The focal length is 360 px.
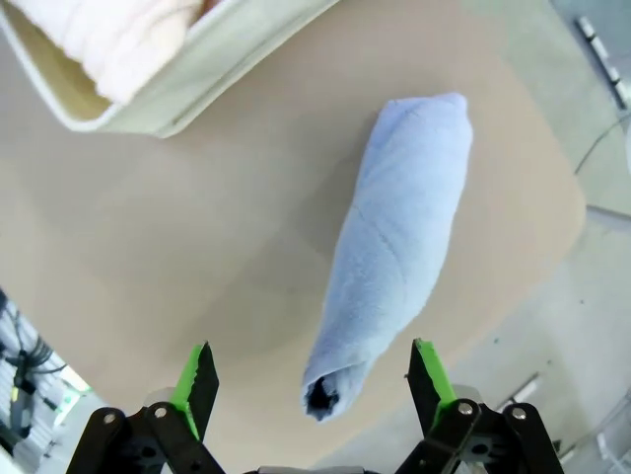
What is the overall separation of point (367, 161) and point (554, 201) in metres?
0.229

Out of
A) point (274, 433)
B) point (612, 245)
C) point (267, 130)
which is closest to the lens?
point (267, 130)

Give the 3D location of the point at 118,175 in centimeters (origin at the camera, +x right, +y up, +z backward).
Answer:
(-18.9, 6.5, -30.4)

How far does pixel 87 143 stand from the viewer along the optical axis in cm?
29.4

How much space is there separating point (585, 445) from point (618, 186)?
6.605 ft

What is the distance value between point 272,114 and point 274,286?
0.523 ft

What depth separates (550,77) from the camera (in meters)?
1.151

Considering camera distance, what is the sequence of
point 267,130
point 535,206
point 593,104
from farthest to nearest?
point 593,104 > point 535,206 > point 267,130

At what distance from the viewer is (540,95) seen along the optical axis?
116.9cm

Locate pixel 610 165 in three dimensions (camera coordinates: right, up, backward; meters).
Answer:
(1.392, 0.369, -1.257)

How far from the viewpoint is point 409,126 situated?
0.853 ft

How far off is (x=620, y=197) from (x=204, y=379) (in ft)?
6.432

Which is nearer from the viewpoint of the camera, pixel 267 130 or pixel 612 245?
pixel 267 130

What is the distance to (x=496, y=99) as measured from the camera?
1.002 feet

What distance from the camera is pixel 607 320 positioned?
1.501 m

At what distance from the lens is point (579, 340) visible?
1503 millimetres

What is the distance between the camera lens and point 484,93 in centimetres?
30.4

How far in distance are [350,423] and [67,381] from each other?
0.502 m

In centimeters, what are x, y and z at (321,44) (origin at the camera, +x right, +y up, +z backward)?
(0.5, 17.7, -28.7)

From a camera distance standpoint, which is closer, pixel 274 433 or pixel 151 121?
pixel 151 121

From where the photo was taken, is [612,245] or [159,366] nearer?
[159,366]

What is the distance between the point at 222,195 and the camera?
0.315 m

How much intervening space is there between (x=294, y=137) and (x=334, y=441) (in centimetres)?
34.9
